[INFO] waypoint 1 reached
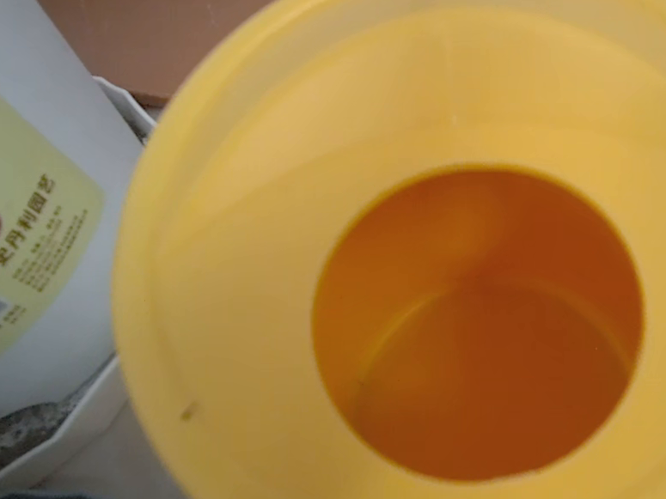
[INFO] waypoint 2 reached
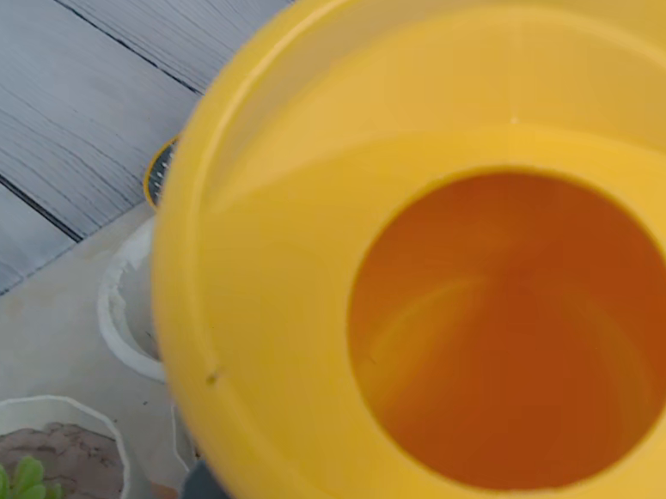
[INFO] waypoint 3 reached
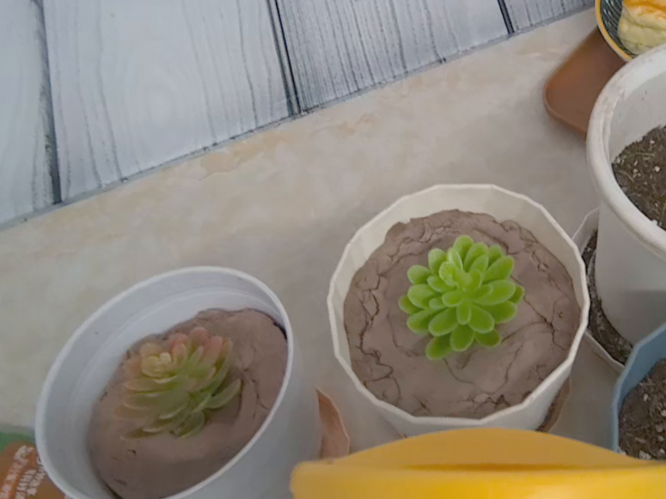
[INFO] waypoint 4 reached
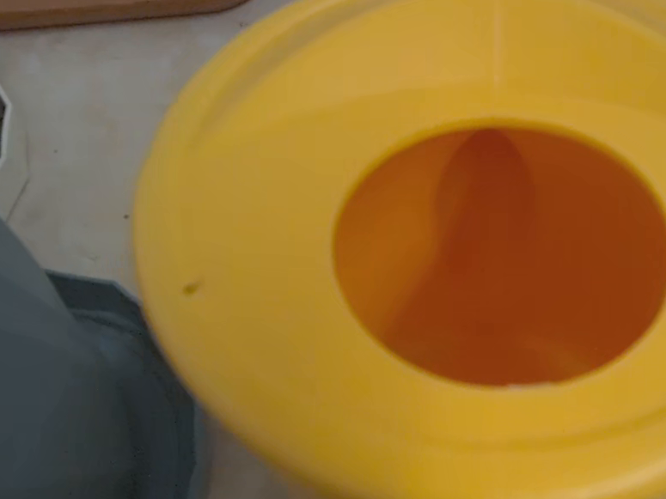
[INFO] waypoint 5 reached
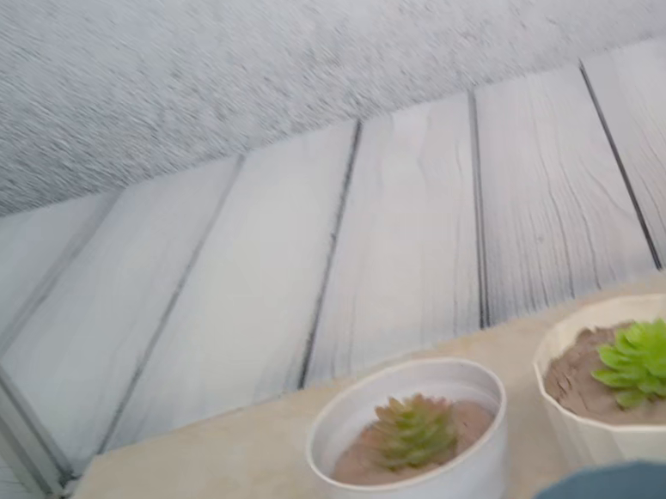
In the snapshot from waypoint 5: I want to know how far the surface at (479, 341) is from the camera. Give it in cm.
60.2

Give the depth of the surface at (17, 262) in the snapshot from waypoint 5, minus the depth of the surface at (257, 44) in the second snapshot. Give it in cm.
56.2

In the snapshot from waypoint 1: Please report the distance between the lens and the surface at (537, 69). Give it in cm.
8.2

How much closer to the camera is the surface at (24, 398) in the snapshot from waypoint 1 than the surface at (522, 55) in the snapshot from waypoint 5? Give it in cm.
41.1

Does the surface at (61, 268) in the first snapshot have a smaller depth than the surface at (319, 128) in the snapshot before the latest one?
No.

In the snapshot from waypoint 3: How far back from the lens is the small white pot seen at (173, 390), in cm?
32.1

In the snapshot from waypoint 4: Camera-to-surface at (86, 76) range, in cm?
30.1

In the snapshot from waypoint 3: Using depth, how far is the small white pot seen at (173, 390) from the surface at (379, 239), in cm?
13.1

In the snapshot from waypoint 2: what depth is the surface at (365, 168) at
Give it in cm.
7.3

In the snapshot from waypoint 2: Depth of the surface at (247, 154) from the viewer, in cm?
7.6

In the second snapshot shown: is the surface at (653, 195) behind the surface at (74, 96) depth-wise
No.

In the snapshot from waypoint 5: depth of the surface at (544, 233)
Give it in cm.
64.2

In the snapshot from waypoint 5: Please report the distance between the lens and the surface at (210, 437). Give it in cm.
62.1

